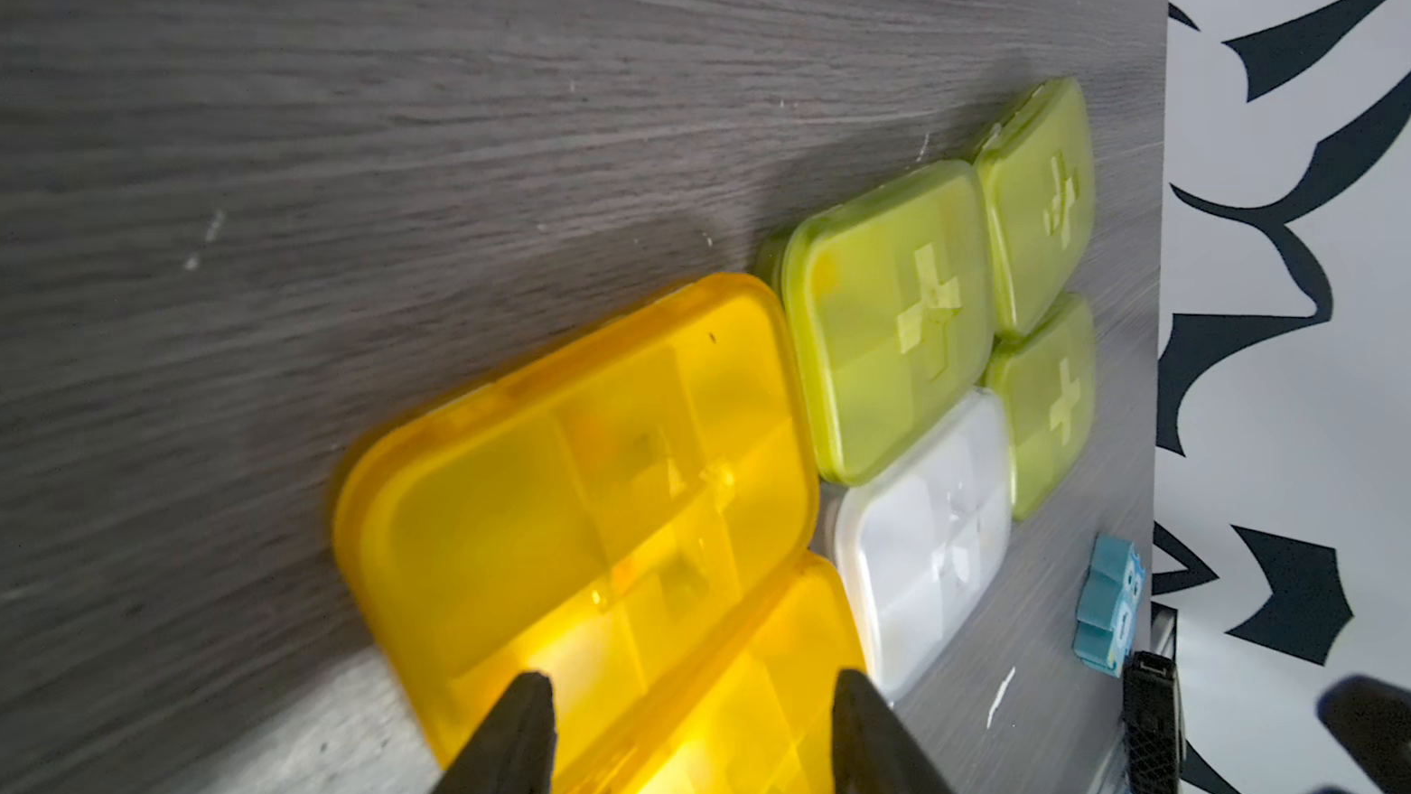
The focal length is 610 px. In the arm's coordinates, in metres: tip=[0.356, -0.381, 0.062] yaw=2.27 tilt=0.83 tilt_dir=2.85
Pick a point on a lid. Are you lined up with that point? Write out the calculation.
Lid: at (1032, 155)
Where the gripper would land if it went straight down: (605, 662)
Gap right in the image ≈ 0.182 m
Gap up in the image ≈ 0.115 m
Image right, in the arm's axes = (cos(yaw), sin(yaw)) = (cos(2.27), sin(2.27)) = (-0.644, 0.765)
Image up, in the arm's axes = (-sin(yaw), cos(yaw)) = (-0.765, -0.644)
Move = gap right × image right + gap up × image up = 0.182 × (-0.644, 0.765) + 0.115 × (-0.765, -0.644) = (-0.205, 0.065) m
Target = tip + move = (0.356, -0.381) + (-0.205, 0.065) = (0.151, -0.316) m
Distance to move = √((-0.205)² + 0.065²) = 0.215 m
Lined up (within 0.02 m)? 0.215 ≥ 0.02, so no
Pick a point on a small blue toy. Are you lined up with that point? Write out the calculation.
Small blue toy: at (1110, 596)
Where the gripper would land if it went straight down: (605, 662)
Gap right in the image ≈ 0.369 m
Gap up in the image ≈ -0.092 m (measured parallel to the ground, though from here the point appears above the landing spot)
Image right, in the arm's axes = (cos(yaw), sin(yaw)) = (cos(2.27), sin(2.27)) = (-0.644, 0.765)
Image up, in the arm's axes = (-sin(yaw), cos(yaw)) = (-0.765, -0.644)
Move = gap right × image right + gap up × image up = 0.369 × (-0.644, 0.765) + (-0.092) × (-0.765, -0.644) = (-0.167, 0.342) m
Target = tip + move = (0.356, -0.381) + (-0.167, 0.342) = (0.189, -0.039) m
Distance to move = √((-0.167)² + 0.342²) = 0.381 m
Lined up (within 0.02 m)? 0.381 ≥ 0.02, so no
